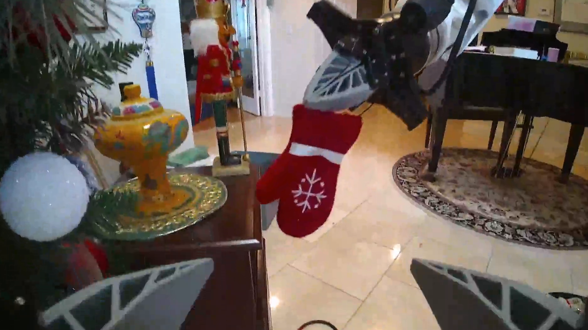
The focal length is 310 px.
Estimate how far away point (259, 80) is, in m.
4.005
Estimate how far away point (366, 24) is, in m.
0.266
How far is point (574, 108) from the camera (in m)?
1.401
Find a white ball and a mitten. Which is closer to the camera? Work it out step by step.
White ball: at (43, 195), depth ≈ 19.1 cm
Mitten: at (304, 188), depth ≈ 26.9 cm
Comparison: 19.1 < 26.9
Answer: white ball
